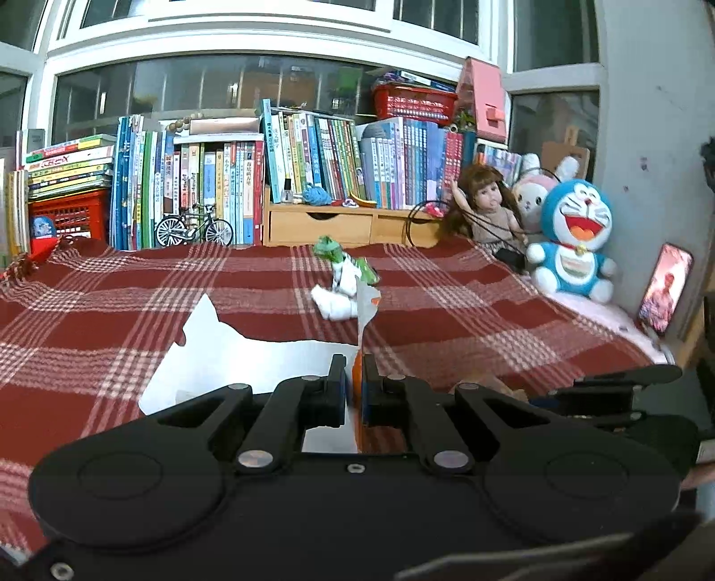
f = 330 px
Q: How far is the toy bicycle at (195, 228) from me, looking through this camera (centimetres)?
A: Its depth is about 66.6 cm.
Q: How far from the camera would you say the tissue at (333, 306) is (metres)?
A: Around 0.397 m.
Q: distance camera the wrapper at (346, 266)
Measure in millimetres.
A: It's roughly 454 mm from the lens.
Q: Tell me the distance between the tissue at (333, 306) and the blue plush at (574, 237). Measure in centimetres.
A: roughly 49.9 cm
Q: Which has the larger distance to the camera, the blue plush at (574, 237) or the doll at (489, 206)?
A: The doll is further away.
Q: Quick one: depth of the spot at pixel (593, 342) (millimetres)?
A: 380 mm or so.
